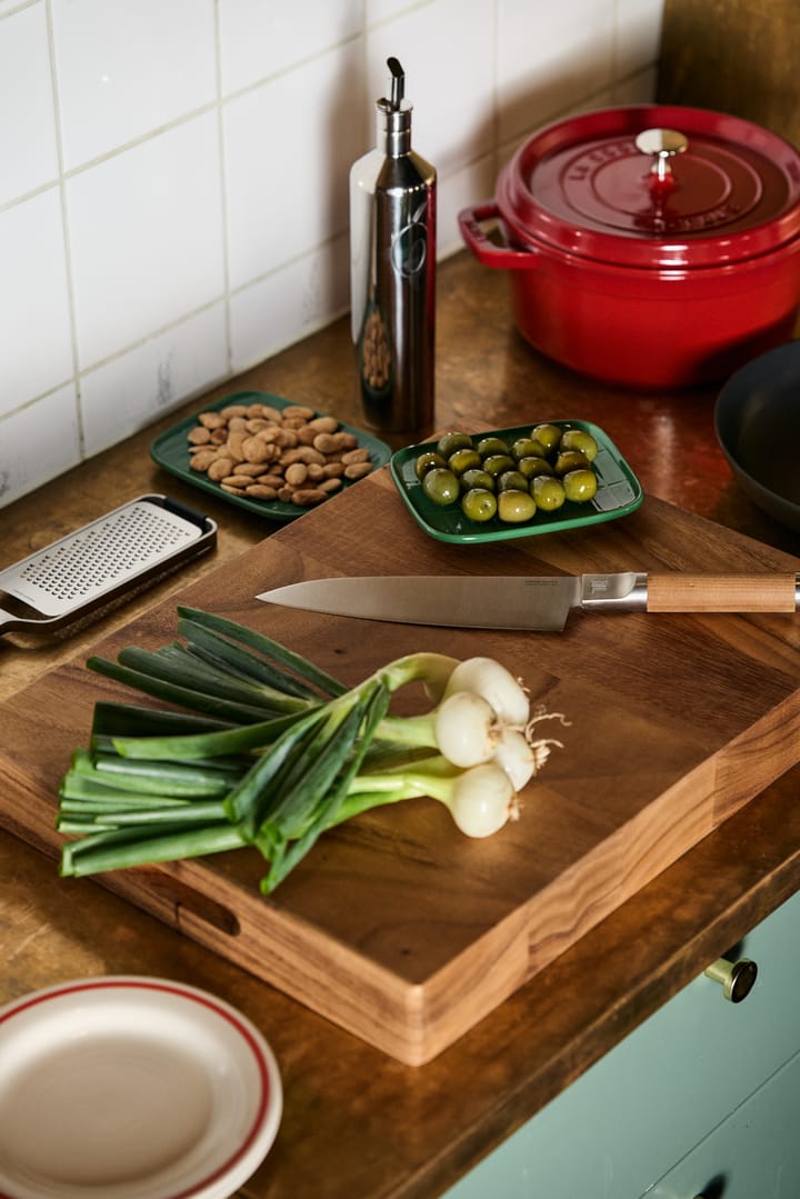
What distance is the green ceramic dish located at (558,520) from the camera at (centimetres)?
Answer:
166.5 centimetres
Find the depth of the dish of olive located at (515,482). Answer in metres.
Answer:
1.678 metres
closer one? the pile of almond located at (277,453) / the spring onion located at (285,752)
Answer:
the spring onion
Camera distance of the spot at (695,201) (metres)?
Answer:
1.920 metres
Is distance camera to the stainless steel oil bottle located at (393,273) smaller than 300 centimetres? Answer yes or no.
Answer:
yes
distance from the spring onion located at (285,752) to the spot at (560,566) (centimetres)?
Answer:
32.6 centimetres
